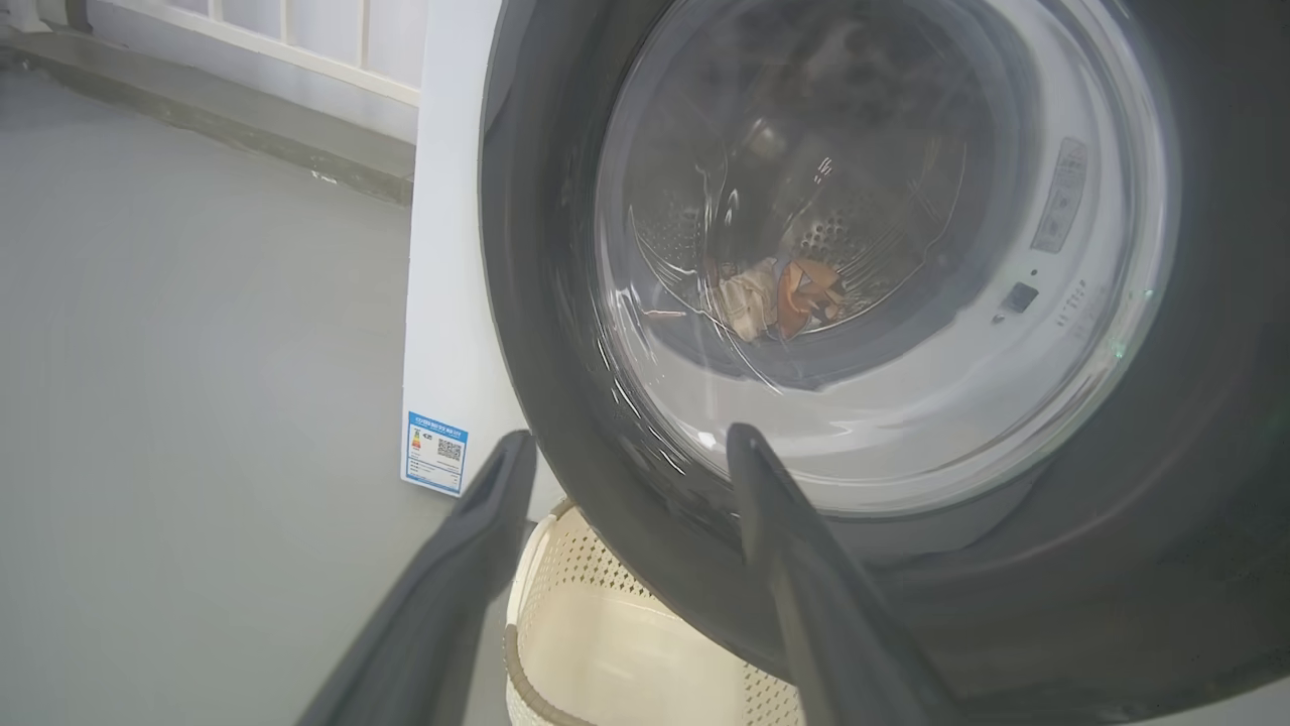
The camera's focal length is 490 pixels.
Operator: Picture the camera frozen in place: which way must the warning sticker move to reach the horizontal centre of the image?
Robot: Right.
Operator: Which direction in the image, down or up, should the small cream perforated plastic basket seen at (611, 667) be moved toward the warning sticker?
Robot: Up.
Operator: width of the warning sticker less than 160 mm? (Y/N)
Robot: Y.
